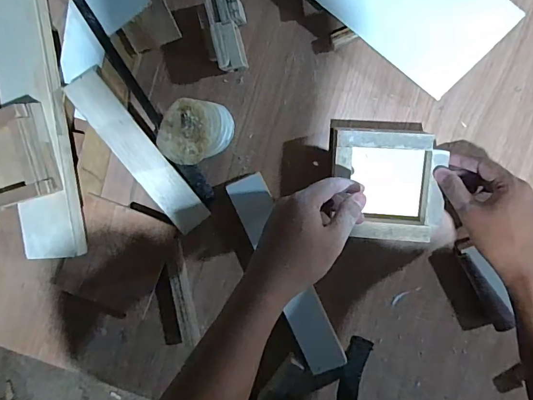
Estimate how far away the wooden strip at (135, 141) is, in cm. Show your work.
Endpoints: (76, 78), (196, 226)
Real size ≈ 22.6 cm
Size in pixels = sqrt((196 - 76)^2 + (226 - 78)^2) = 191 px
Focal length ≈ 390 px
Depth = focal length * real size / size in pixels = 390 * 22.6 / 191 = 46.1 cm
